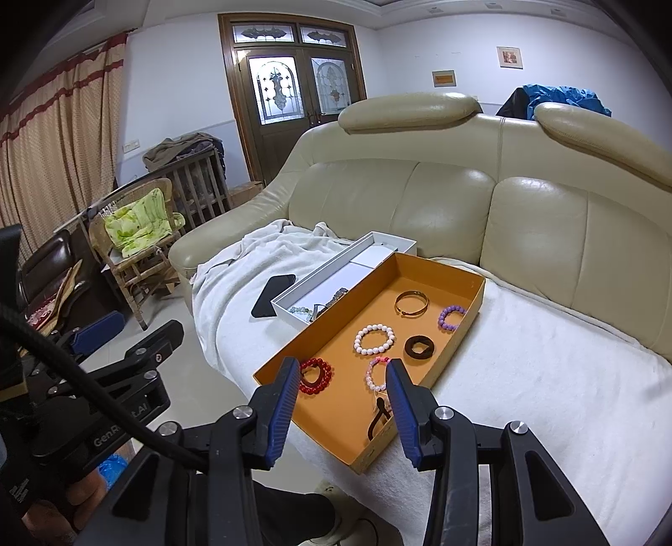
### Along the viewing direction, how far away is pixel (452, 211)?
57.4 cm.

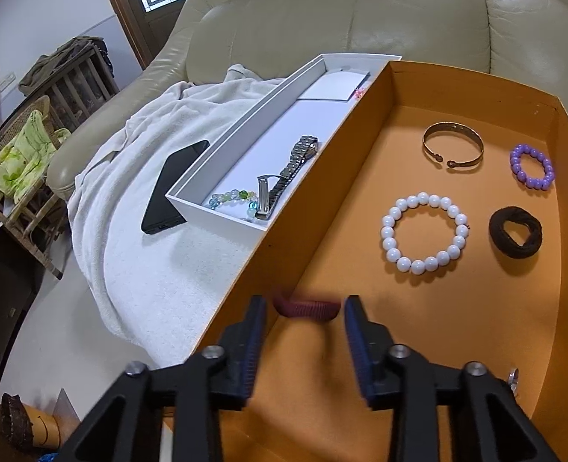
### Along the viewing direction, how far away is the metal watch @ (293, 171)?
23.9 cm.

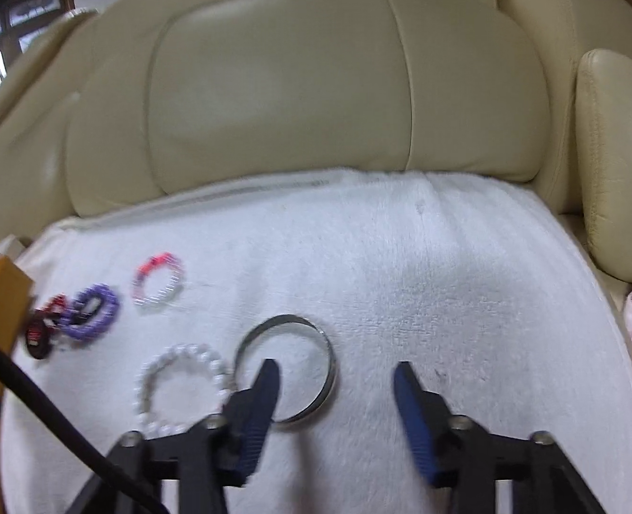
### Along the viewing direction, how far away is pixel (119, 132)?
27.4 cm.

